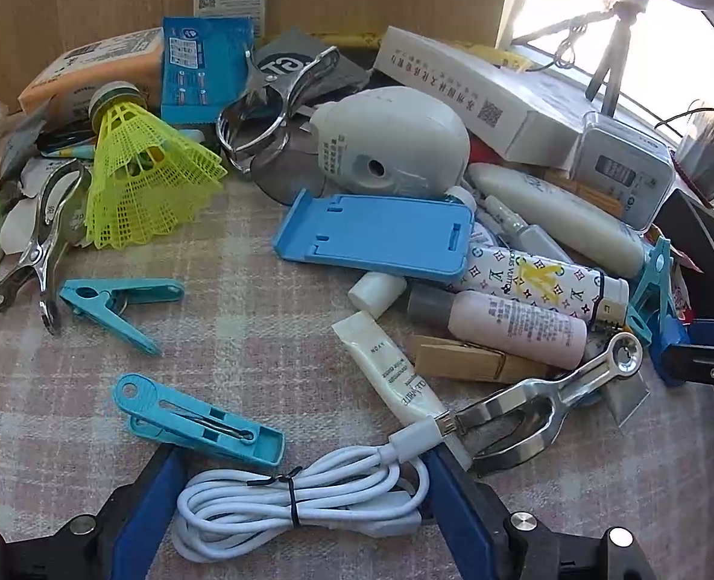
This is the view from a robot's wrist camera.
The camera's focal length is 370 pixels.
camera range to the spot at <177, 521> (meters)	0.08
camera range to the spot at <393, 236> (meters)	0.14
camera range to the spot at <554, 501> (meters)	0.12
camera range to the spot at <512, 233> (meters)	0.16
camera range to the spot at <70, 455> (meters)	0.09
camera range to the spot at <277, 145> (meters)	0.17
